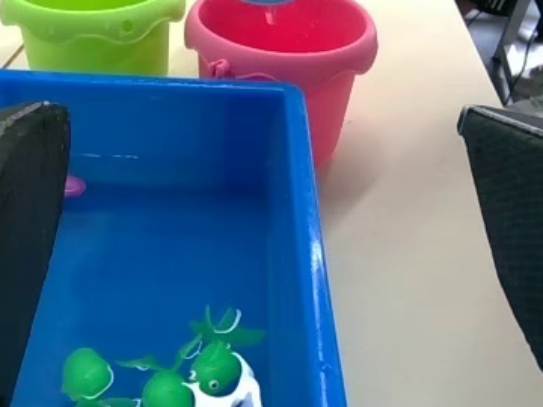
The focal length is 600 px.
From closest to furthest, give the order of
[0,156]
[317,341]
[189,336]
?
1. [0,156]
2. [317,341]
3. [189,336]

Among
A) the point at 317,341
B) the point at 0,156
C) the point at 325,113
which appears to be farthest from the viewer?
the point at 325,113

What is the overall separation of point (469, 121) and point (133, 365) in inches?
6.98

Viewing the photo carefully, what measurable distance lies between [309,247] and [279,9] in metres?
0.189

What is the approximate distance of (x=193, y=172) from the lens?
0.312 metres

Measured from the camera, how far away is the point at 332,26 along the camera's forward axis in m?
0.340

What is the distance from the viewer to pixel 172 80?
28.9cm

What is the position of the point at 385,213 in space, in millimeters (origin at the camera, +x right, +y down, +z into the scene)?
(63, 5, 339)

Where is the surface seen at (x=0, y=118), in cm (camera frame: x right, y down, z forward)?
(-3.5, -1.1, 7.4)

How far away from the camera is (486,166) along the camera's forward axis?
0.307 feet

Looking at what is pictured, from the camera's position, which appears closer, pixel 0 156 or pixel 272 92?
pixel 0 156

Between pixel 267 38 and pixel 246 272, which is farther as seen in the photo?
pixel 267 38

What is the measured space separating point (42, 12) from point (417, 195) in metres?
0.238

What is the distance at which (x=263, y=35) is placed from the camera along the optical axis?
0.354 m

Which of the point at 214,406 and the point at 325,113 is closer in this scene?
the point at 214,406

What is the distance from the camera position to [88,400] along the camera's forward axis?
0.215m

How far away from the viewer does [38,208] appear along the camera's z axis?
78 mm

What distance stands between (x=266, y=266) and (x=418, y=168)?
13.9cm

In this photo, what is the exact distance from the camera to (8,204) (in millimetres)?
66

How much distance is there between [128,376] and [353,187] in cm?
17.8

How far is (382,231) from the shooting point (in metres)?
0.327

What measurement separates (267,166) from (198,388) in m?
0.126

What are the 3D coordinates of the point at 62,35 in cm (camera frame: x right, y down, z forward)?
(-11.6, -9.3, 31.3)
